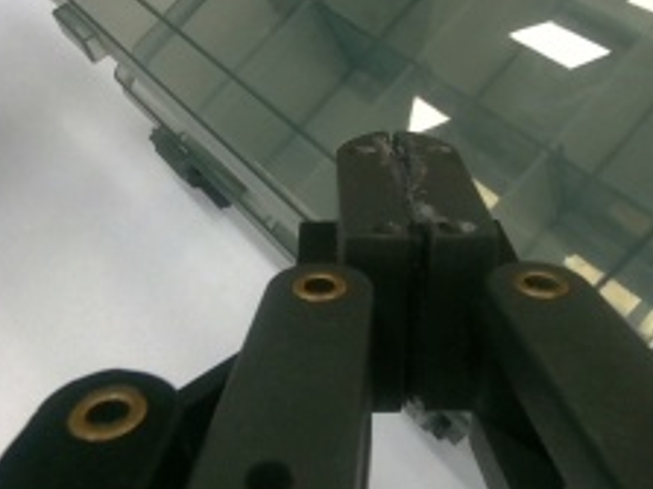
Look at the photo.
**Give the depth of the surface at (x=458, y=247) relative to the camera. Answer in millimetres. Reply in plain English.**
From the viewpoint of this photo, the surface at (x=458, y=247) is 84 millimetres away.

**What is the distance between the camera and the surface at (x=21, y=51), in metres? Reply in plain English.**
In this image, the depth of the surface at (x=21, y=51) is roughly 0.328 metres.

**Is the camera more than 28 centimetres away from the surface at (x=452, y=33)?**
no

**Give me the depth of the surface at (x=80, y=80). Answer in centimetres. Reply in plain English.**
Along the camera's viewing axis, the surface at (x=80, y=80) is 30.3 centimetres out.

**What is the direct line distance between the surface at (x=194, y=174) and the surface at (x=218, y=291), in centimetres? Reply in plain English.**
The Euclidean distance from the surface at (x=194, y=174) to the surface at (x=218, y=291) measures 4.4 centimetres.

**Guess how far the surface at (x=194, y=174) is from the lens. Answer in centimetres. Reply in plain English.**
From the viewpoint of this photo, the surface at (x=194, y=174) is 22.0 centimetres away.

